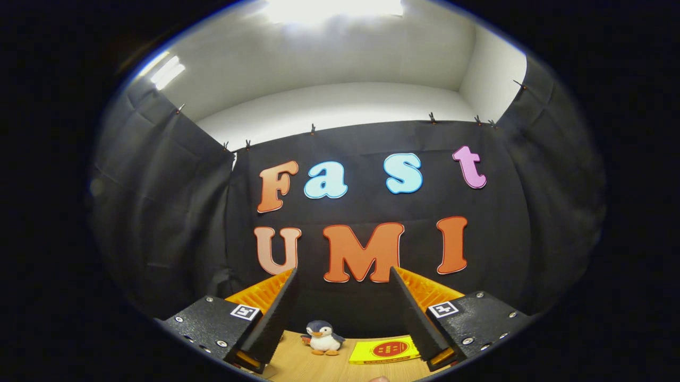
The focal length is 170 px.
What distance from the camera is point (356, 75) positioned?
1.689 meters

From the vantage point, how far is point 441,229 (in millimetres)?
681

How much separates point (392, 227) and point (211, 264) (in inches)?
41.58

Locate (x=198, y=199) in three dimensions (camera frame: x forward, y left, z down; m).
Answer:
(0.817, 0.934, 0.013)

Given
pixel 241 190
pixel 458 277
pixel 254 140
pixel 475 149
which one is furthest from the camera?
pixel 254 140

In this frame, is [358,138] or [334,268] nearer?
[334,268]

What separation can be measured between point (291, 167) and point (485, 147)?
3.943 feet

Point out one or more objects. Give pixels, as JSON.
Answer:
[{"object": "booth wall", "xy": [159, 212]}, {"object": "penguin toy", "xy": [323, 337]}, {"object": "wooden table", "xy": [303, 366]}, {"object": "flat yellow card", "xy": [387, 349]}]

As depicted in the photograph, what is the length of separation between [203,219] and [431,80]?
3.007m

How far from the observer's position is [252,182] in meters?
1.049

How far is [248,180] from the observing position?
3.497 feet

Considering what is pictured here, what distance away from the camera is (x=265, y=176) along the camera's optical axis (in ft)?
3.375

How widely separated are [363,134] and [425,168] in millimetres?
432

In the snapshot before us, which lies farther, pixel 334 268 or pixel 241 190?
pixel 241 190

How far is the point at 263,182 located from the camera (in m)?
1.018

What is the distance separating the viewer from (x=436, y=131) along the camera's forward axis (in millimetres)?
866

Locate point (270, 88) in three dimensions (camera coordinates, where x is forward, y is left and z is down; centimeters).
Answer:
(177.3, 103.5, -173.4)

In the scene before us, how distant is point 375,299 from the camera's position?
2.122ft
